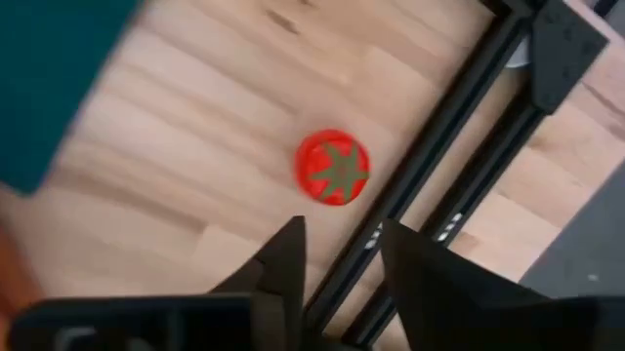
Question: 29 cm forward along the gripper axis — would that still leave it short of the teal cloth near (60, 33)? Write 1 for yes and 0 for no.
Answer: 0

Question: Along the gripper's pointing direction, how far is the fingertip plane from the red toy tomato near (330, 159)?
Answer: 10.7 cm more.

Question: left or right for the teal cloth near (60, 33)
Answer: Easy: left.

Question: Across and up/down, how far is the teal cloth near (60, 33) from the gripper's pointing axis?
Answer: Move 17.2 cm left and 7.2 cm up.

